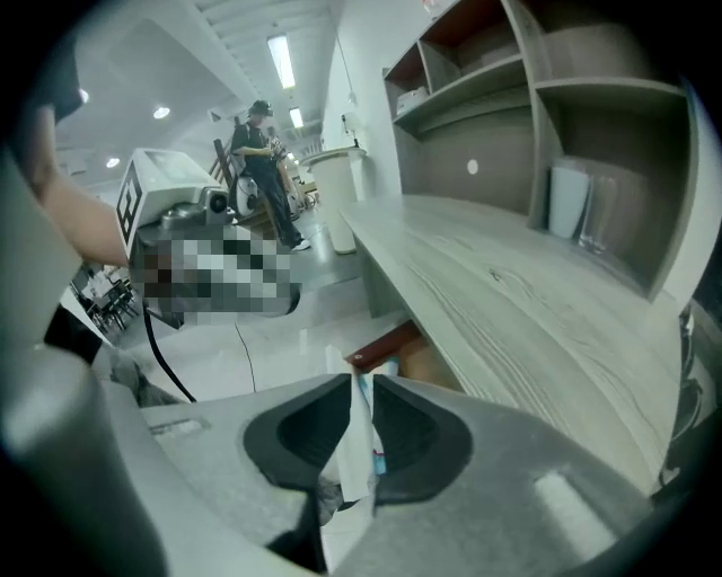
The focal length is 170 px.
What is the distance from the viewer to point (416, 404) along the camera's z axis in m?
0.07

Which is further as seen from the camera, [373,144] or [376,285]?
[373,144]

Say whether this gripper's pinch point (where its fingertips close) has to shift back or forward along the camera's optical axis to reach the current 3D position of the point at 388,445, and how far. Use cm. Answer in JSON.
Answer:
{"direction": "back", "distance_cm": 2.6}

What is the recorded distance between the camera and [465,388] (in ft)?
0.28

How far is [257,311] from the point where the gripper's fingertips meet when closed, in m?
0.08

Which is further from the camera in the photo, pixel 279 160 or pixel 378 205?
pixel 279 160

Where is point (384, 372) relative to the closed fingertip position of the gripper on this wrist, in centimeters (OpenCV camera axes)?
(4.0, 7.1, 13.3)

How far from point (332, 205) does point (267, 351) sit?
45.66 inches

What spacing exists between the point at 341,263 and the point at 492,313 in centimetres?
121.3

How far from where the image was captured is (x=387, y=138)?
88.8 cm

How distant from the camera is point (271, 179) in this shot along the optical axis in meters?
1.45

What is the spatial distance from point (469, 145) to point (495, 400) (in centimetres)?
69.4

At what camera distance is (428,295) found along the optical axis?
6.29 inches

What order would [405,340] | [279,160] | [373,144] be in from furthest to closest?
[279,160]
[373,144]
[405,340]

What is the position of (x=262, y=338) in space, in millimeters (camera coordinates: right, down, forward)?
(-757, 371, 1161)

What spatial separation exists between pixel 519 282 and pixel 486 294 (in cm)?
5.1

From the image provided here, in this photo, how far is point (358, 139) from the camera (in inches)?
49.03

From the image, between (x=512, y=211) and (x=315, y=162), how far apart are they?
118.7 cm

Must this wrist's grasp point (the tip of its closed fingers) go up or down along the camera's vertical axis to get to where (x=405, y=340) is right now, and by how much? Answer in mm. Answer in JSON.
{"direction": "down", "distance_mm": 32}

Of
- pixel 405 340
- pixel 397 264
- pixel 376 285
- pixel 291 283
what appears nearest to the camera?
pixel 291 283

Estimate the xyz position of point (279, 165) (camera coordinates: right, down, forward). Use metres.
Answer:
(-0.870, -1.312, 1.453)

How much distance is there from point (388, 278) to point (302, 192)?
1.91m

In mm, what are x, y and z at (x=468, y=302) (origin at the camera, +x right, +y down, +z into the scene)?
(97, 12, 141)

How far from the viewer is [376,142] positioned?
41.80 inches

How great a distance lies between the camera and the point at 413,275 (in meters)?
0.19

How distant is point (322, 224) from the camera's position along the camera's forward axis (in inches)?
96.30

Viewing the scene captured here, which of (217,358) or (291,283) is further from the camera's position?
(217,358)
